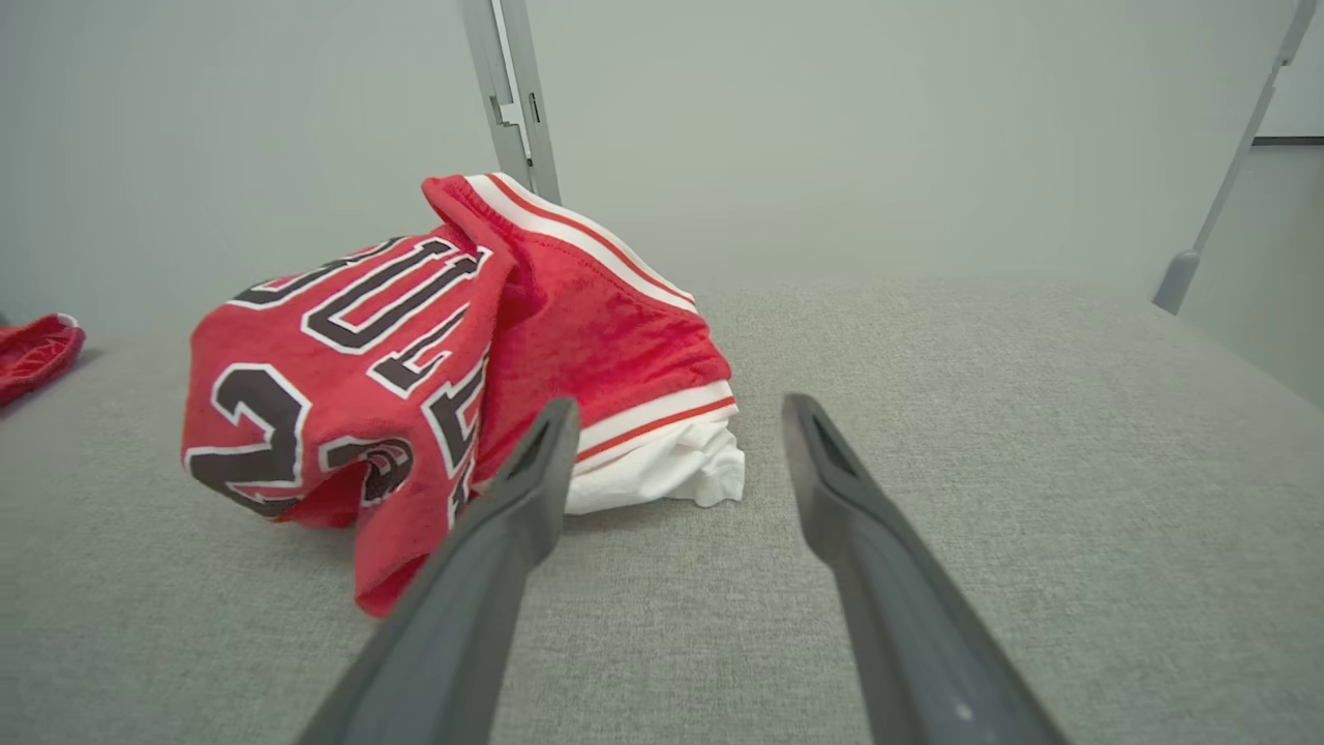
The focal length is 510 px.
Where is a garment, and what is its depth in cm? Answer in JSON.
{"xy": [384, 363], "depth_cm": 17.3}
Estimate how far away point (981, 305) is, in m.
0.379
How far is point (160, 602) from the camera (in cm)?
20.8
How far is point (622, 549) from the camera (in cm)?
21.3
